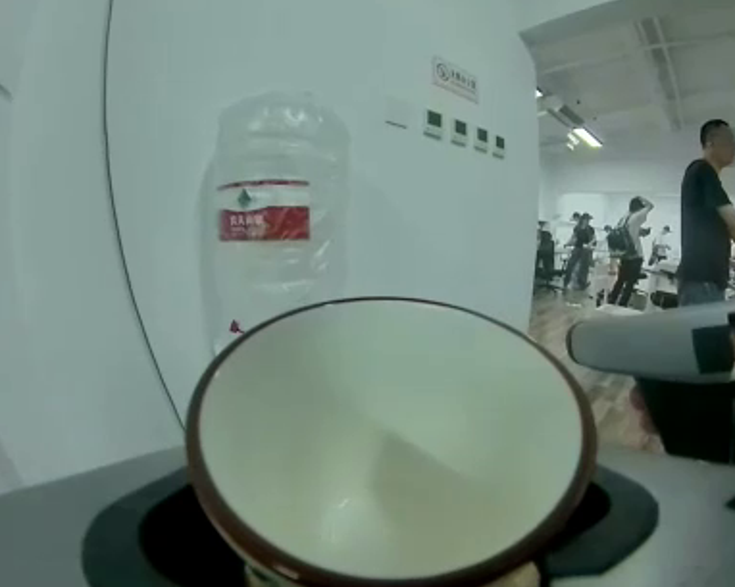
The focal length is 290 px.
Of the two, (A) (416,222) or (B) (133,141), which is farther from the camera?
(A) (416,222)

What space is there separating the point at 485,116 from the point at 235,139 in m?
1.015

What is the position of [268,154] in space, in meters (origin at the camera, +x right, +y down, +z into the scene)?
(-0.162, -0.223, 0.432)

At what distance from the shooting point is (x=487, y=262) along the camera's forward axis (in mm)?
1174

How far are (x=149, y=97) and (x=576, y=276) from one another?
596.2cm

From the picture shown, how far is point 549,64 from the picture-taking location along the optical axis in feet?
9.107

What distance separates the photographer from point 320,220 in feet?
1.594

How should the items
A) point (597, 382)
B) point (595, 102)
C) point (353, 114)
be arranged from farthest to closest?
1. point (595, 102)
2. point (597, 382)
3. point (353, 114)

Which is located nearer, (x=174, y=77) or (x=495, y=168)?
(x=174, y=77)

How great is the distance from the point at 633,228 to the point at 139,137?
5.143m

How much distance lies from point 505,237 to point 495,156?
36.1 centimetres

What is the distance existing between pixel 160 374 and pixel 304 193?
0.515 meters

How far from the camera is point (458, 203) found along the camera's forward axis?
1009mm

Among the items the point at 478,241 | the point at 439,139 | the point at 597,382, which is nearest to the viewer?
the point at 439,139

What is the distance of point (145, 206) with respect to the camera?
49.9cm

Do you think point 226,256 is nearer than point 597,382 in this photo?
Yes

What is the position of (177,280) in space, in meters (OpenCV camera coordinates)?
(-0.406, -0.027, 0.565)

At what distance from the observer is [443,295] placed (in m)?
1.055

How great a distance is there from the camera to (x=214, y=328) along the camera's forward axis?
2.039 ft

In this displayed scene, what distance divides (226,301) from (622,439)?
2062 millimetres

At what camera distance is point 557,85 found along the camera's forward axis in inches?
133.63

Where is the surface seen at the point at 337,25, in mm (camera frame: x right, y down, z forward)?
(-91, -731, 623)

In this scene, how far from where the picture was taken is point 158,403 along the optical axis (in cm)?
57.7
